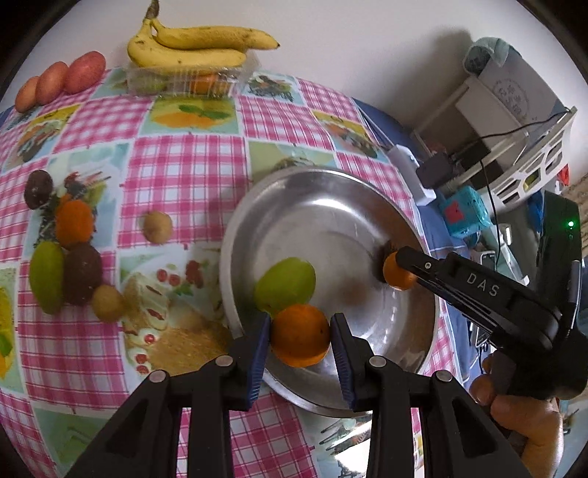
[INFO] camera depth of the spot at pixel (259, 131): 233 mm.
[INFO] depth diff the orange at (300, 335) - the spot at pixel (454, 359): -143 mm.
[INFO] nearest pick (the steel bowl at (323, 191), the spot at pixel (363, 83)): The steel bowl at (323, 191).
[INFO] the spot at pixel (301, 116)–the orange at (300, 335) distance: 312 mm.
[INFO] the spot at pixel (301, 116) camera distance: 291 mm.
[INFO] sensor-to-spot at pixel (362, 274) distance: 229 mm.
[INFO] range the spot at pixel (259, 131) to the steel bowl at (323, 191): 108 mm.
